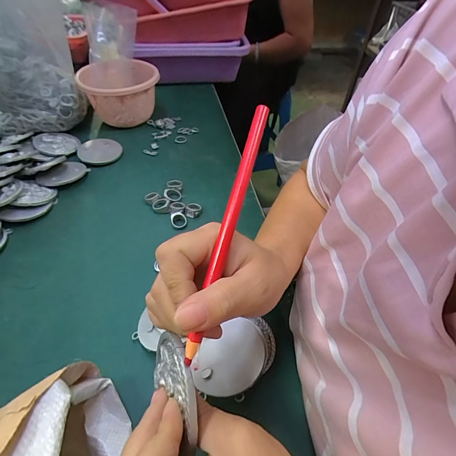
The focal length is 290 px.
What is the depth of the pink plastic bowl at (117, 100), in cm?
57.2
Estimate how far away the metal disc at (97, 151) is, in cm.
52.7
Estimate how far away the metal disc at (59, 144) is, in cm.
52.8
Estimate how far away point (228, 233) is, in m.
0.18
